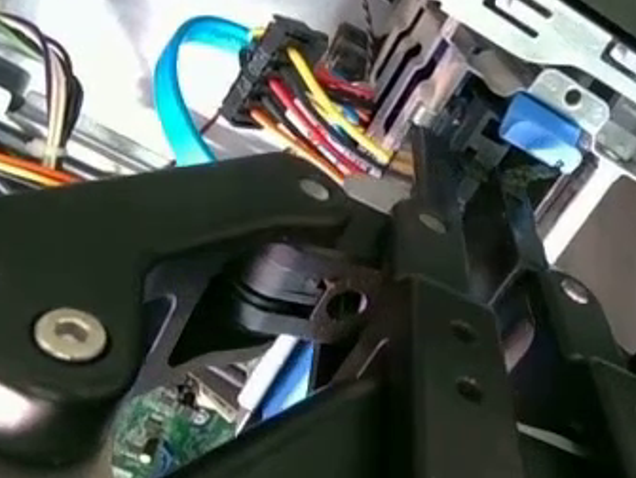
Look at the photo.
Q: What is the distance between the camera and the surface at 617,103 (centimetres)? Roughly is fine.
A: about 14 centimetres
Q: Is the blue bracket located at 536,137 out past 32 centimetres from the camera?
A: no
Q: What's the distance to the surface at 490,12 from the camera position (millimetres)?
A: about 129 millimetres
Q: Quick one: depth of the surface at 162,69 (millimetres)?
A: about 163 millimetres
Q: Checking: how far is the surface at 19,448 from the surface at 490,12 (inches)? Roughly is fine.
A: about 4 inches
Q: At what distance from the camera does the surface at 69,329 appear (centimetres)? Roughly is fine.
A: about 7 centimetres
